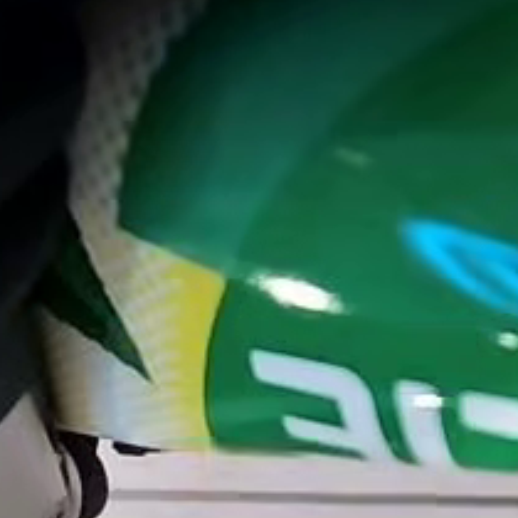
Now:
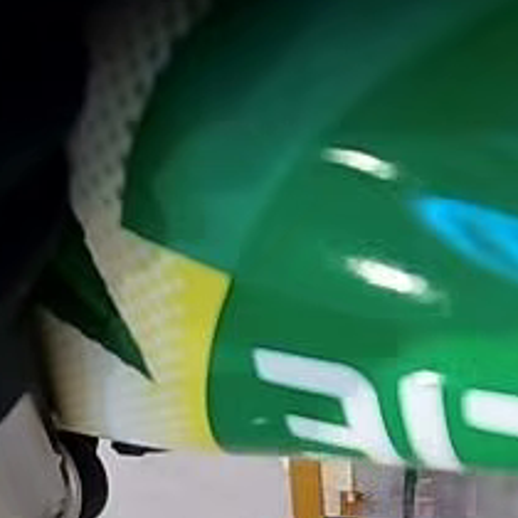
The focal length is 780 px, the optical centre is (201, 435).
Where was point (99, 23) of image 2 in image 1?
on the gripper
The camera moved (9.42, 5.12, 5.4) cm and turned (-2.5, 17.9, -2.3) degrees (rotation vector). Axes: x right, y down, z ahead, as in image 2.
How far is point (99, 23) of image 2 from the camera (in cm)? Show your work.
Match in image 1: it moves with the camera, so can't triangulate
Depth by eye ≈ 7.7 cm
